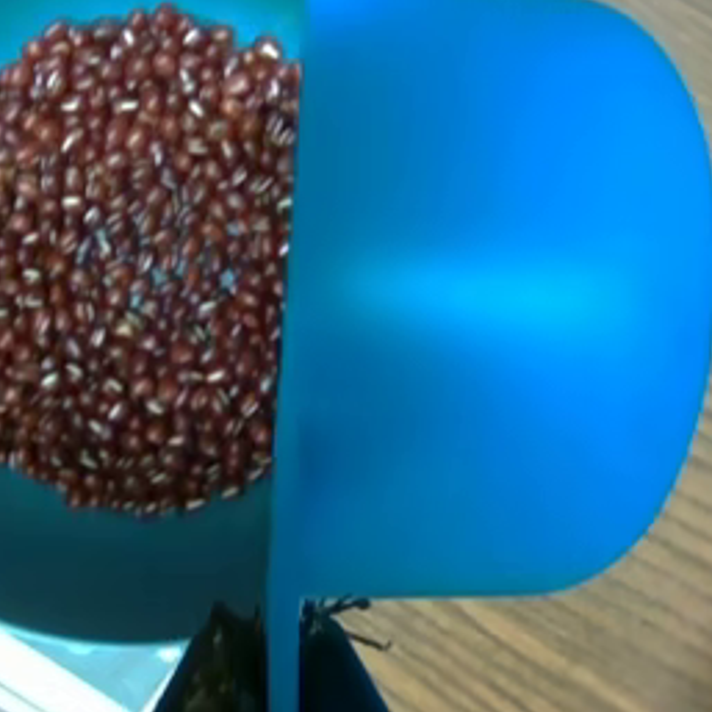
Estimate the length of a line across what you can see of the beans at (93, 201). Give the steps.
Physical size: about 12.9 cm
Edge pixels: (72, 506), (107, 19)
Size in the image = sqrt((107 - 72)^2 + (506 - 19)^2) = 488 px
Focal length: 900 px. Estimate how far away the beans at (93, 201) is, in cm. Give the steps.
Depth = focal length * physical size / size in the image = 900 * 12.9 / 488 = 23.8 cm
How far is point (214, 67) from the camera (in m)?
0.236
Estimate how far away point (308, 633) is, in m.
0.085
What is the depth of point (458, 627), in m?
0.304
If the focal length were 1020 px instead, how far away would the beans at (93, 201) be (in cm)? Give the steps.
Depth = focal length * physical size / size in the image = 1020 * 12.9 / 488 = 27.0 cm
